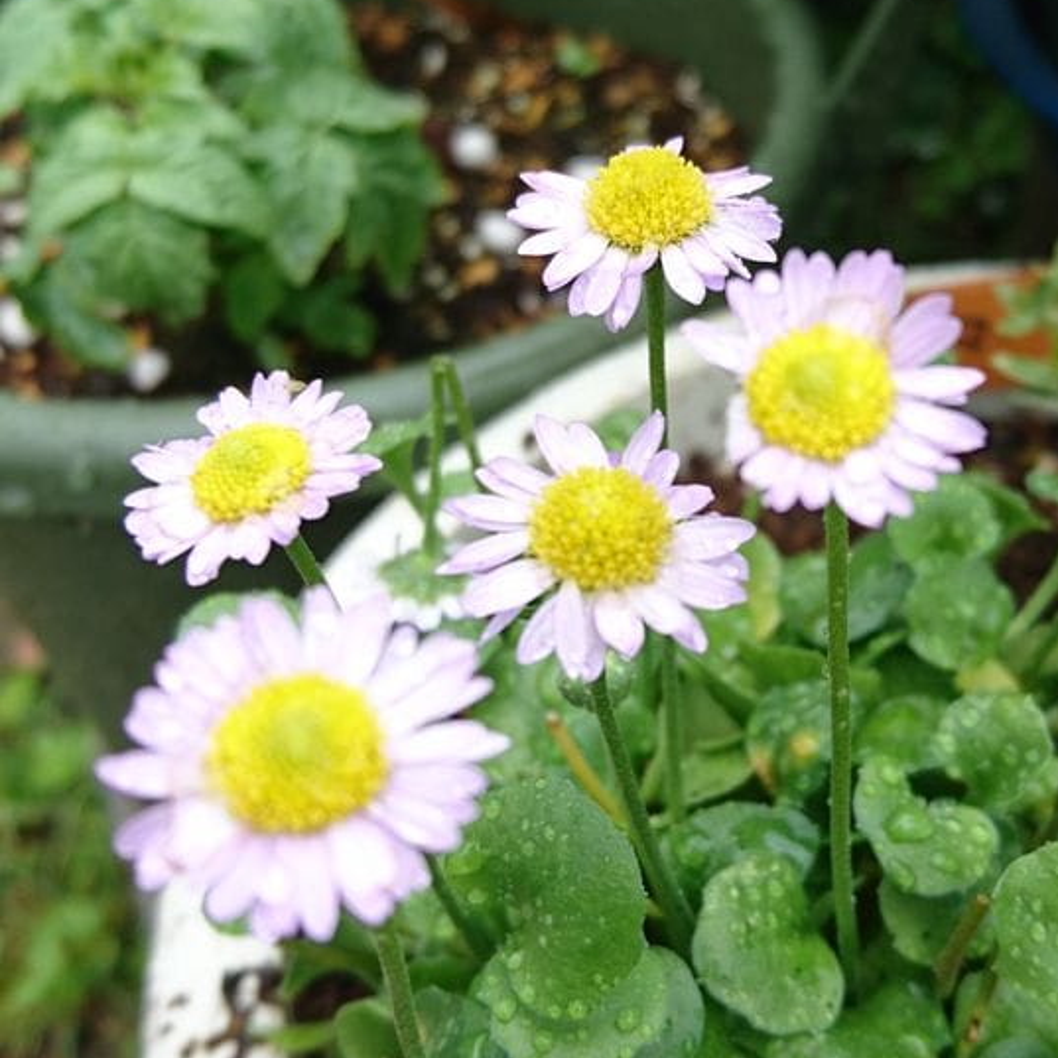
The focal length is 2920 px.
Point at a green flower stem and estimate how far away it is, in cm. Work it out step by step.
Location: (666, 647)
Endpoints: (657, 263), (674, 826)
Size in the image = √((674 − 657)² + (826 − 263)²) = 563 px
True size ≈ 5.5 cm
Distance = focal length × true size / size in the image = 2920 × 5.5 / 563 = 28.5 cm
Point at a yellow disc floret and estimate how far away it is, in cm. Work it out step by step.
Location: (296, 755)
Endpoints: (209, 779), (381, 731)
Size in the image = √((381 − 209)² + (779 − 731)²) = 179 px
True size ≈ 1.4 cm
Distance = focal length × true size / size in the image = 2920 × 1.4 / 179 = 22.8 cm
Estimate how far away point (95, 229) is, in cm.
37.4
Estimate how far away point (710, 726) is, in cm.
31.5
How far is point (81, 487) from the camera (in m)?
0.36
